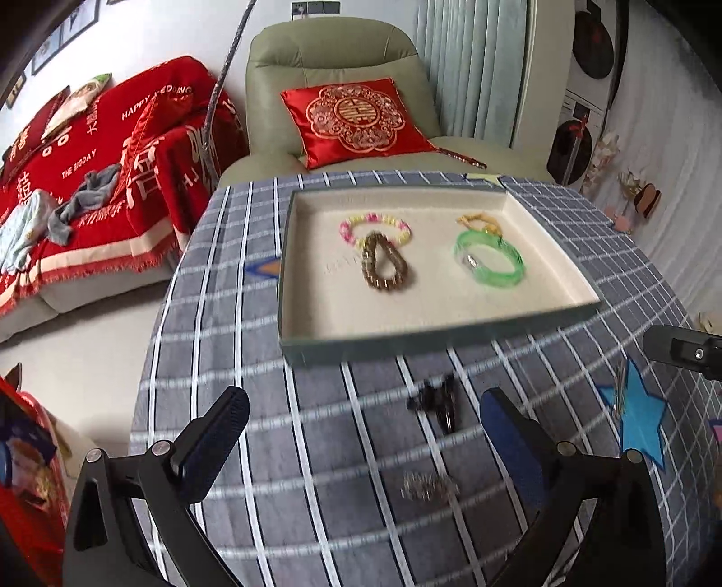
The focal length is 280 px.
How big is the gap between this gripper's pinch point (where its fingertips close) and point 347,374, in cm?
5.8

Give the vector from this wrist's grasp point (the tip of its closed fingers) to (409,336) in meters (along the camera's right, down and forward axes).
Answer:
(0.029, -0.017, 0.041)

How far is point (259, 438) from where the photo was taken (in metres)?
0.155

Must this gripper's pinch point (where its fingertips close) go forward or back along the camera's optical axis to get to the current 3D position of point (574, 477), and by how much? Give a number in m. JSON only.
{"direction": "back", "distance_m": 0.082}

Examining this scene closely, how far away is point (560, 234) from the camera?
1.078 feet

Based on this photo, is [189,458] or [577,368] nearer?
[189,458]

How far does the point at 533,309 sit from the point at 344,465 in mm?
208

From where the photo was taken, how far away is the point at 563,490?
0.046 meters

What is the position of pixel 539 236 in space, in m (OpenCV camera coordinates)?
(0.212, -0.088, 0.283)

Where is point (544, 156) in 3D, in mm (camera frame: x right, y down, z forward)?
(825, -697, 935)

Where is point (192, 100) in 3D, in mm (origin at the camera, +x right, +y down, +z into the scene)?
(-742, -898, 777)

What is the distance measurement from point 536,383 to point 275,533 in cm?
20.7

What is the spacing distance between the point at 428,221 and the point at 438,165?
49.1 cm

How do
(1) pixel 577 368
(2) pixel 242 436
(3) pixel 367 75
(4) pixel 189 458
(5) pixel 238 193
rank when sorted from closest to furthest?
(4) pixel 189 458
(2) pixel 242 436
(1) pixel 577 368
(5) pixel 238 193
(3) pixel 367 75

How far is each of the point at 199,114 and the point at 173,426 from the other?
124.8 cm

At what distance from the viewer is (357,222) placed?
301 millimetres

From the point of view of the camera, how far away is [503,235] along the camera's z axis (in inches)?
11.95

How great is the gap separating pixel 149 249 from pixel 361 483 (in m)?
0.838

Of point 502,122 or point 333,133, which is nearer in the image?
point 333,133

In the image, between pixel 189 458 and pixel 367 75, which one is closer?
pixel 189 458

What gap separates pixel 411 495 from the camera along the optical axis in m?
0.133

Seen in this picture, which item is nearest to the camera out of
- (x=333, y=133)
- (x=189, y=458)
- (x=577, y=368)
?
(x=189, y=458)

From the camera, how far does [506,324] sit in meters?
0.182

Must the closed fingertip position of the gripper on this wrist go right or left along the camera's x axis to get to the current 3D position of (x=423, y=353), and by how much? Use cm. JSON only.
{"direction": "right", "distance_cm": 4.3}

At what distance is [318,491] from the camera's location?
135 millimetres

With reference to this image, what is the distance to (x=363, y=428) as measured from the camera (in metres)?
0.161

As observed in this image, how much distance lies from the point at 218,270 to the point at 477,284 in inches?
9.99
